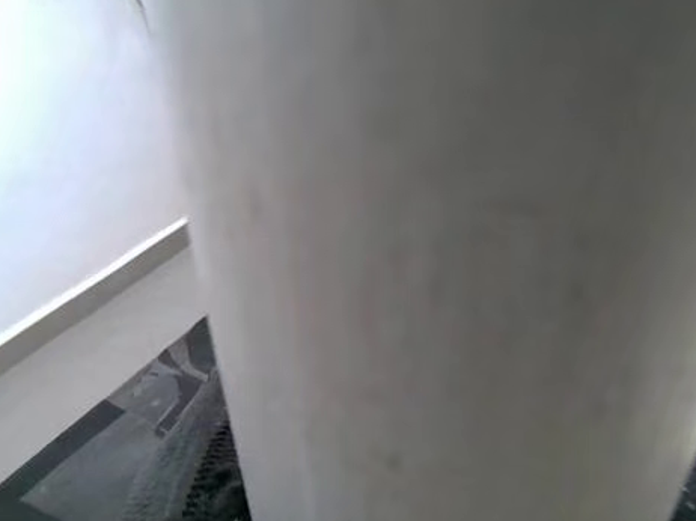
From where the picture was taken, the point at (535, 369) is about 5 centimetres away.
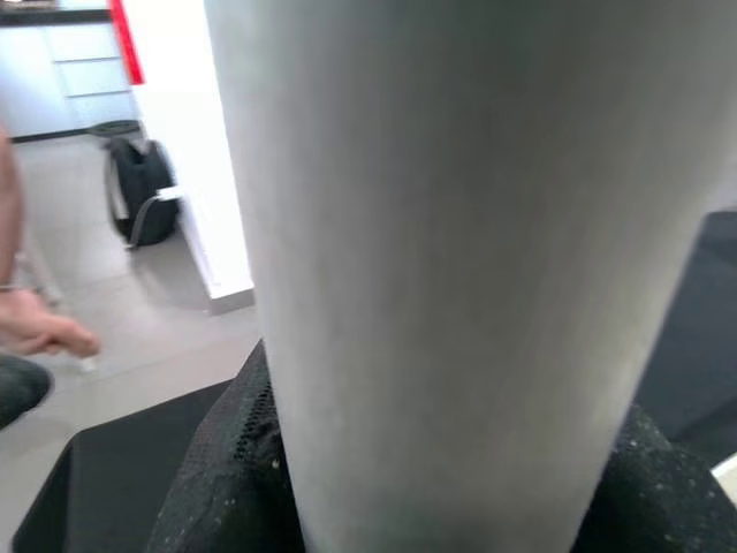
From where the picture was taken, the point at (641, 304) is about 5 centimetres away.
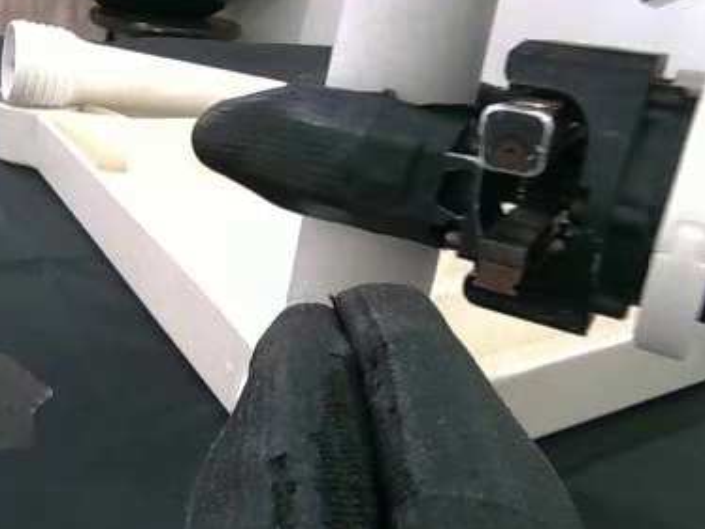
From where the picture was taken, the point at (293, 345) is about 8 centimetres away.
